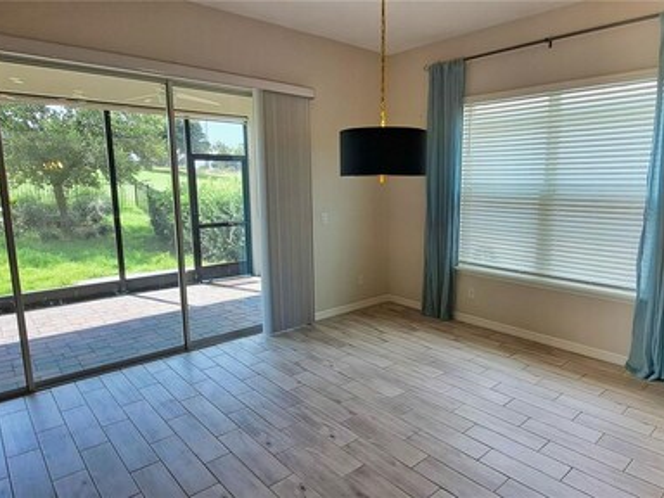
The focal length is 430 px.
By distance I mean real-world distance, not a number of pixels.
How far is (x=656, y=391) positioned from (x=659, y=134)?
1933 mm

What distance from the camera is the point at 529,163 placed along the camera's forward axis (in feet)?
12.6

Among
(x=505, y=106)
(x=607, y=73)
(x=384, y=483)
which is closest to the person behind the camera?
(x=384, y=483)

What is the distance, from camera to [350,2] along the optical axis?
359cm

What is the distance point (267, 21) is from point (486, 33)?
2112mm

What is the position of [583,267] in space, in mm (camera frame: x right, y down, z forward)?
(2254, 162, 3588)

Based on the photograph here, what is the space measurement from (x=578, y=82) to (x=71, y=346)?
5077mm

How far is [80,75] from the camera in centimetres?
390

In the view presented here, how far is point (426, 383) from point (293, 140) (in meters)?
2.65

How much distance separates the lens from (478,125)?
4215mm

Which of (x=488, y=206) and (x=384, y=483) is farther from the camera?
(x=488, y=206)

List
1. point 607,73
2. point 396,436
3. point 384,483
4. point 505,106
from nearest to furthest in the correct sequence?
point 384,483 → point 396,436 → point 607,73 → point 505,106

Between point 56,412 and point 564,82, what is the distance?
15.3ft

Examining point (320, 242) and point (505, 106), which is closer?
point (505, 106)

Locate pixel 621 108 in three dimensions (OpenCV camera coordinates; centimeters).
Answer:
(232, -113, 318)

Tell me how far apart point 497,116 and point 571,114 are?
73cm

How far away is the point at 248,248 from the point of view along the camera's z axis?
19.9 feet

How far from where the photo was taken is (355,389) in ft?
10.7

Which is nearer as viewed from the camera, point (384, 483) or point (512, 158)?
point (384, 483)

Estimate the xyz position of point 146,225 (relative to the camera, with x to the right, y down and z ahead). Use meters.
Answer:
(-1.87, -0.24, 4.61)

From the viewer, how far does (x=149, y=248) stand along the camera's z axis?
4.74 meters

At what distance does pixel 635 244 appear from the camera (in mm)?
3241

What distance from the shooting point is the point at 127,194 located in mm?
4560
